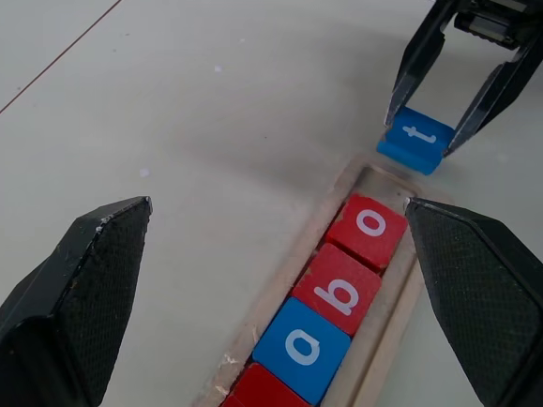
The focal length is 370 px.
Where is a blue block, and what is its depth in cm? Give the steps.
Location: (302, 348)
Endpoints: (268, 326), (334, 373)
Span in pixels = √((334 − 268)² + (373 − 326)²) = 81 px
True span ≈ 3.1 cm
Distance from the camera = focal length × true span / span in pixels = 370 × 3.1 / 81 = 14.2 cm
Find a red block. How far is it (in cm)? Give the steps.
Location: (369, 229)
Endpoints: (339, 213), (396, 247)
Span in pixels = √((396 − 339)² + (247 − 213)²) = 66 px
True span ≈ 3.1 cm
Distance from the camera = focal length × true span / span in pixels = 370 × 3.1 / 66 = 17.4 cm
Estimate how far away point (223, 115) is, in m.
0.220
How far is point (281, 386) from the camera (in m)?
0.142
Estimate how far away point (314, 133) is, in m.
0.217
